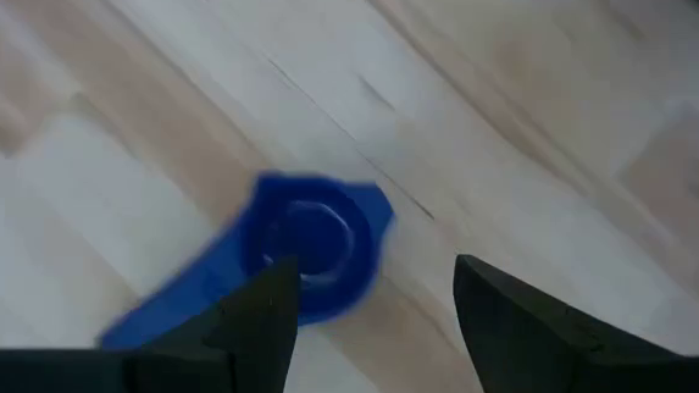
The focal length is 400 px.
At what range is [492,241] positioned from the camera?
0.165 meters

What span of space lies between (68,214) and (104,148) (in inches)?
1.27

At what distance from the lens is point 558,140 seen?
0.167 m

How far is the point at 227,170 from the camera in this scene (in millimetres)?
167

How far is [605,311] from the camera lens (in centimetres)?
16.2

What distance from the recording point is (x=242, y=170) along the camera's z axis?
0.167 meters

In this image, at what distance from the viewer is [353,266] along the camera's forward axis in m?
0.155

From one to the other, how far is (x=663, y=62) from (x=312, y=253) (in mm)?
166

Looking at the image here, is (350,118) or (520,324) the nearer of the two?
(520,324)

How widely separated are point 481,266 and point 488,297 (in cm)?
1.3

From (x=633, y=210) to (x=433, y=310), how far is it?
93 mm

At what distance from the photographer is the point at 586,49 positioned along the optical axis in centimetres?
16.8

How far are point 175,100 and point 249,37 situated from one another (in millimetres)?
42

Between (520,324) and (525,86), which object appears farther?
(525,86)

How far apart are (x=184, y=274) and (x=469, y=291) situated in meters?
0.119

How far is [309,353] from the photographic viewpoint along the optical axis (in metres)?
0.163

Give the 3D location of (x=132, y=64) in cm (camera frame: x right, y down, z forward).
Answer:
(-9.4, -5.7, 17.0)

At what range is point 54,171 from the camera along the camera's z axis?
168 mm

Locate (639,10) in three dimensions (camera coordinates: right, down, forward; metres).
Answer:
(0.122, -0.078, 0.169)

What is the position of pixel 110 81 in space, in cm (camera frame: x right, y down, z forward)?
(-10.4, -5.0, 16.9)

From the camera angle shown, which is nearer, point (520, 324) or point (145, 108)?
point (520, 324)
